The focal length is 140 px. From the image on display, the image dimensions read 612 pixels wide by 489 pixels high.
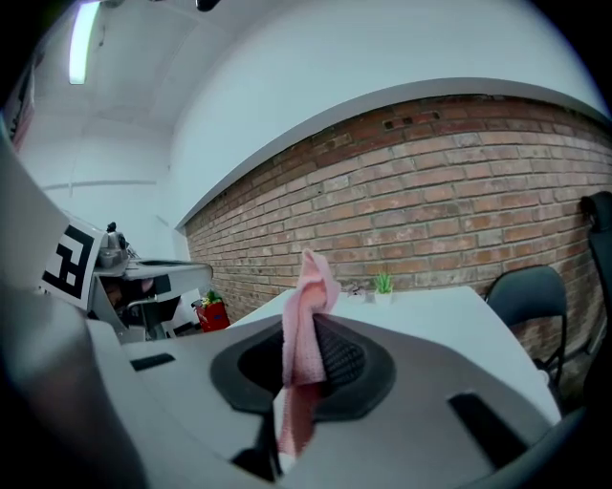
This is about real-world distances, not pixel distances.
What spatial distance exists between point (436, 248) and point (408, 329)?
0.969 feet

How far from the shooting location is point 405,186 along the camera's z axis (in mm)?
422

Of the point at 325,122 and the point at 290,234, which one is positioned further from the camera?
the point at 290,234

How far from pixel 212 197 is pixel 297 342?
1.208m

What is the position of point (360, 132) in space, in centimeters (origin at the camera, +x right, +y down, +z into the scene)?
(21.5, -42.7, 46.5)

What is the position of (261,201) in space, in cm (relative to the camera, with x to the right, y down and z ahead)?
(-24.6, -22.8, 78.1)

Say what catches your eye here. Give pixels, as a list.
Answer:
- pink fabric [308, 307]

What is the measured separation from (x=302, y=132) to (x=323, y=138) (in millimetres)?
102

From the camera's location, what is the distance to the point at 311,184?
0.609 meters

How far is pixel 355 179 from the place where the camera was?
1.671 feet

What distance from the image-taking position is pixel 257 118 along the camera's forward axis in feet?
1.762

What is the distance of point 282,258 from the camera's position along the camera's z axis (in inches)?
29.46

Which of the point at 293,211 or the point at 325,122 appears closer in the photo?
the point at 325,122

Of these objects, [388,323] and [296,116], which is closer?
[388,323]

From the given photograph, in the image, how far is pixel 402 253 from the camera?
17.99 inches

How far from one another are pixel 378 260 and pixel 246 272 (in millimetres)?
821

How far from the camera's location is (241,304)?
3.440 ft

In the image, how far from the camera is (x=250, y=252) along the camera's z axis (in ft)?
2.919
